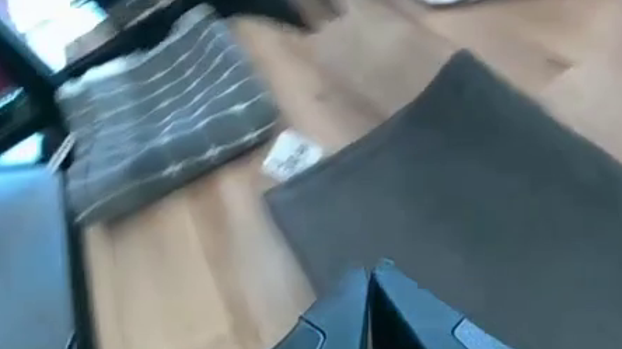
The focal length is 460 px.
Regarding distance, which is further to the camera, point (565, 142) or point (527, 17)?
point (527, 17)

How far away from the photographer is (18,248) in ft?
1.426

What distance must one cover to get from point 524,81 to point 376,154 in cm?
12.2

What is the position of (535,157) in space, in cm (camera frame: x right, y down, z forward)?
(14.7, -1.1, 29.1)

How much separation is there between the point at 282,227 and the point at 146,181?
0.430ft

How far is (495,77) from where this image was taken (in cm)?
34.6

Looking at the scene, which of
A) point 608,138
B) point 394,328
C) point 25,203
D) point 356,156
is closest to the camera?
point 394,328

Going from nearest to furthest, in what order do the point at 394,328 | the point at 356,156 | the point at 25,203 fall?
the point at 394,328, the point at 356,156, the point at 25,203

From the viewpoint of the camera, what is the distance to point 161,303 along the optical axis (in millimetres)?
330

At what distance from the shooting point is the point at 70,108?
1.657 ft

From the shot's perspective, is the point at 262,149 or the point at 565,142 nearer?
the point at 565,142

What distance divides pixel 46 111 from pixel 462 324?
0.582 m

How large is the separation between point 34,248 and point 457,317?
456 mm

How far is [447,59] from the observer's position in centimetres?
37.7

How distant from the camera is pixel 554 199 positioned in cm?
26.9

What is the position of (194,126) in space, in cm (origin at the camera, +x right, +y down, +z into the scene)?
(-10.0, -4.0, 39.5)

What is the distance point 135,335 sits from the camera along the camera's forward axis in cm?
32.1

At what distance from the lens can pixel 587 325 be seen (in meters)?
0.220

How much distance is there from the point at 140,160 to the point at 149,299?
118 millimetres

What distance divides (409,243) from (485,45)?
0.189 meters

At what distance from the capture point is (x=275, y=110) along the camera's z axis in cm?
39.7

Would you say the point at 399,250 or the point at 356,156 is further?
the point at 356,156

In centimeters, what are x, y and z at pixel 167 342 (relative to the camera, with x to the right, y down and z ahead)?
(-9.9, 11.6, 30.7)
